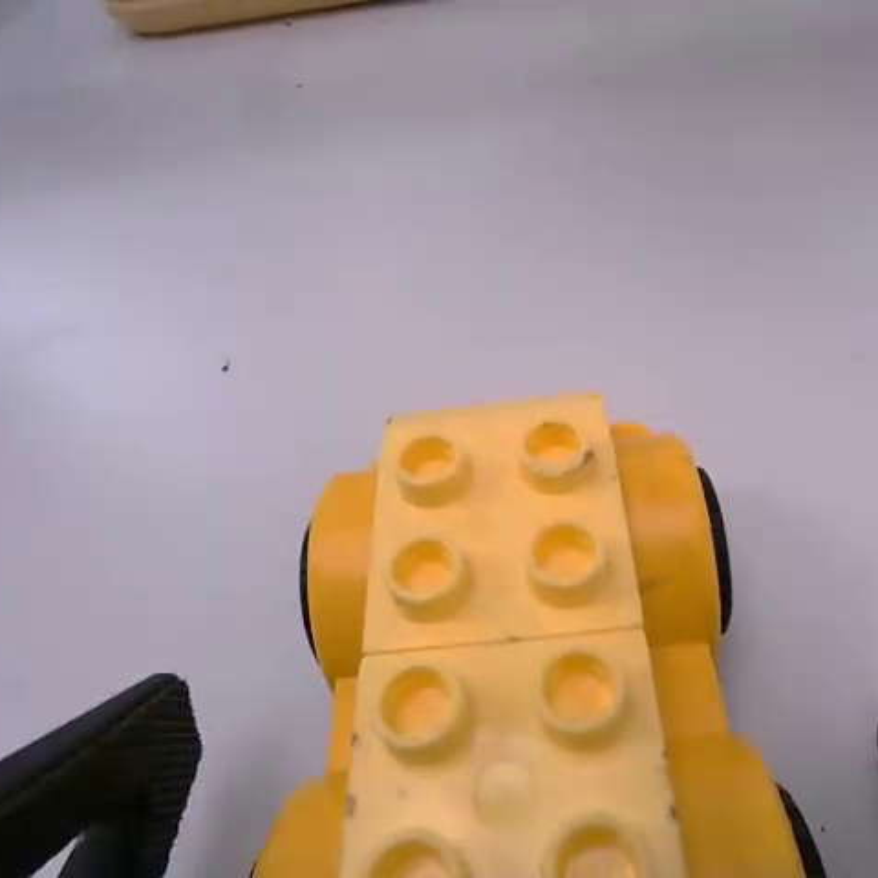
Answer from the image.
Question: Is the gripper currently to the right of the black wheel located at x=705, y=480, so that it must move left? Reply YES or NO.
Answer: NO

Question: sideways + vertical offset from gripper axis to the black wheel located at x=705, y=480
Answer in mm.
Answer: Shift 25 millimetres to the right and 22 millimetres up.

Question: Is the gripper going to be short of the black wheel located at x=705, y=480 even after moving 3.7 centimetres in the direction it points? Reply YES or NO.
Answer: NO

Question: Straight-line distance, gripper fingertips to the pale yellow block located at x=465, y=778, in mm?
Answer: Distance is 27 millimetres.

